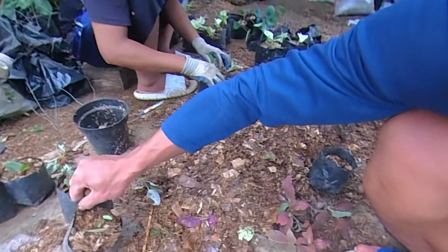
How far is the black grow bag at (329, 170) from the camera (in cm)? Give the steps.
Opposite edges: (345, 148), (319, 191)
Actual span ≈ 13.3 cm
Span in pixels = √((345 - 319)² + (191 - 148)²) = 50 px
Focal length ≈ 240 px
Depth = focal length × actual span / span in pixels = 240 × 13.3 / 50 = 63.8 cm
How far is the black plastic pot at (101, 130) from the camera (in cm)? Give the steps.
Opposite edges: (72, 118), (128, 118)
Actual span ≈ 18.2 cm
Span in pixels = 128 - 72 = 56 px
Depth = focal length × actual span / span in pixels = 240 × 18.2 / 56 = 78.0 cm
